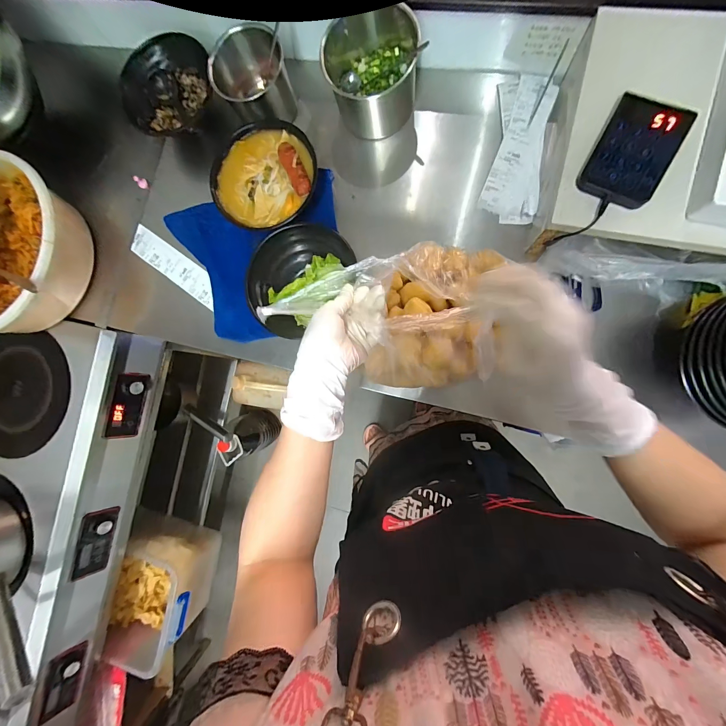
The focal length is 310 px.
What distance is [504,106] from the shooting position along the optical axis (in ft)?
1.744

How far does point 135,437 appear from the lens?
772 millimetres

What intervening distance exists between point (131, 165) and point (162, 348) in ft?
1.501

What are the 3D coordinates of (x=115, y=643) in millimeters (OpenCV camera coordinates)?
(-743, 842, 944)

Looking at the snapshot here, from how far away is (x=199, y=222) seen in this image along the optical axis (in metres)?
0.631

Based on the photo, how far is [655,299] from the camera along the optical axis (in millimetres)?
496

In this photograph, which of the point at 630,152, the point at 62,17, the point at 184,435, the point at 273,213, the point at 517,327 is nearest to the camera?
the point at 517,327

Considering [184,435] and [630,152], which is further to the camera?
[184,435]

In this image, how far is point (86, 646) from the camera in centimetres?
76.6

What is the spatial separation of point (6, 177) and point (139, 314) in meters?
0.323

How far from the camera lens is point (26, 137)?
2.184 ft

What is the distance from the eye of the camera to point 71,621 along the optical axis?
0.733 meters

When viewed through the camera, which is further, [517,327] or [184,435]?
[184,435]

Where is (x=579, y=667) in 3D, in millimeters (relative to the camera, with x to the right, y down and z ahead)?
(104, 145, 150)

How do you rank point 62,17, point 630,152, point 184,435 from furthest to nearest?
1. point 184,435
2. point 62,17
3. point 630,152

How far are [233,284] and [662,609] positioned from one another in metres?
0.665

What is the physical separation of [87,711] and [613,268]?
160.1 cm

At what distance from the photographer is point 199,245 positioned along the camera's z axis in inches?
24.80

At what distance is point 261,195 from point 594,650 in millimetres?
654

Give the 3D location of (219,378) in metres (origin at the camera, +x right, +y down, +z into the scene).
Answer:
(-0.560, 0.061, 1.224)

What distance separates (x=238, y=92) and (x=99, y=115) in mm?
557

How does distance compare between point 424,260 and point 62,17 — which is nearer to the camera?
point 424,260

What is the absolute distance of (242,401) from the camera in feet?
3.591
